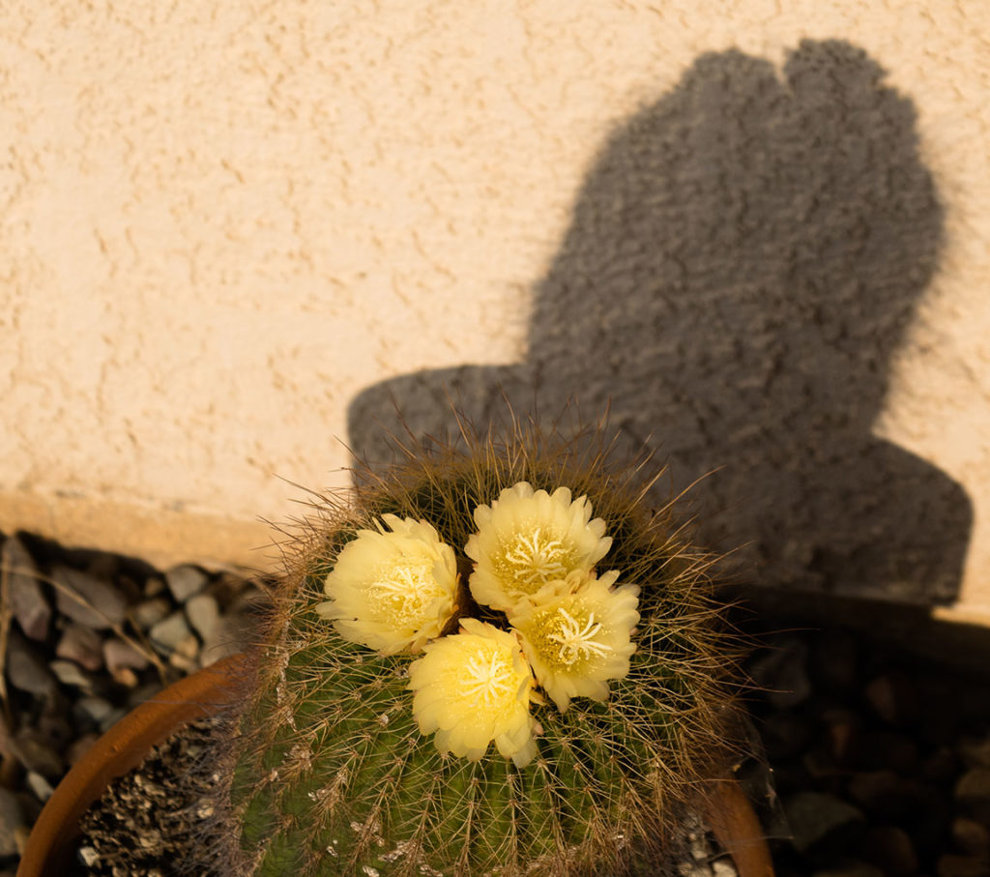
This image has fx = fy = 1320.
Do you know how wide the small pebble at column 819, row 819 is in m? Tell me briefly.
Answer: 0.026 meters wide.
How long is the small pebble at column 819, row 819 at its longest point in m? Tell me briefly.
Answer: 0.038 meters, roughly.
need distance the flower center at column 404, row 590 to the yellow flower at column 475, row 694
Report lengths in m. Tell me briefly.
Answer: 0.042 meters or so.
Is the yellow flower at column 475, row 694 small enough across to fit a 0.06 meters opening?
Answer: Yes.
